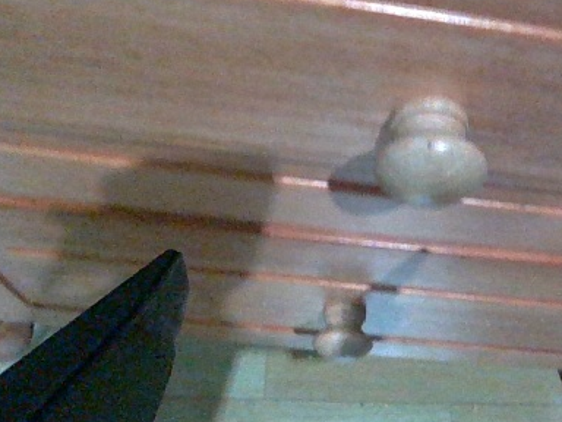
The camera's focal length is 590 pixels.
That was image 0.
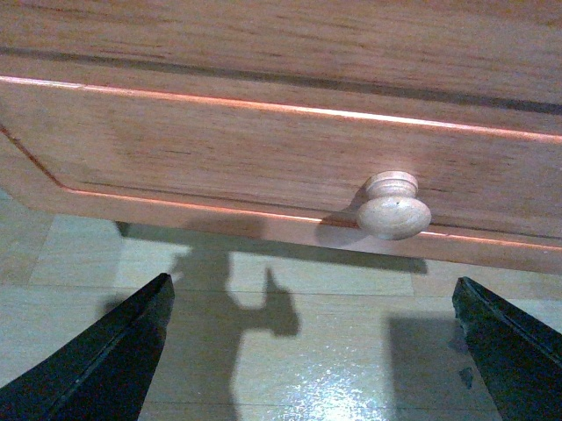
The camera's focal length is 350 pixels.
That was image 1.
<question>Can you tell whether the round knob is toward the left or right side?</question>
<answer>right</answer>
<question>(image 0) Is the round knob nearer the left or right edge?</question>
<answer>right</answer>
